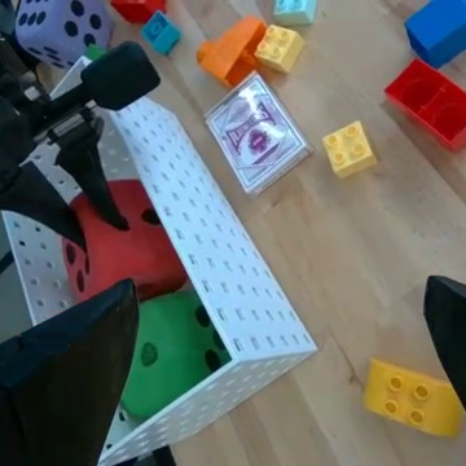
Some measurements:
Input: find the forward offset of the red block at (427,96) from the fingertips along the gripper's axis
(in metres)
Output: 0.204m along the approach axis.
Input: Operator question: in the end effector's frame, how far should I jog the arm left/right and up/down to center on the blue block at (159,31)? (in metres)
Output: The gripper should go 0.111m left and 0.098m up.
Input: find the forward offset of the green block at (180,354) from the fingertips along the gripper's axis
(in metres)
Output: 0.149m along the approach axis.
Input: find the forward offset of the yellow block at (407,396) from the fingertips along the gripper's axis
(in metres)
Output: 0.121m along the approach axis.
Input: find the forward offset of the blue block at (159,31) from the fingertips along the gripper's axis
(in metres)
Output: 0.405m along the approach axis.
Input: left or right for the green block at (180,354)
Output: Left, judging by the image.
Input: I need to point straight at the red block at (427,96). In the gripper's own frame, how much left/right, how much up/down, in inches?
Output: Move 4.3in right and 1.6in up.
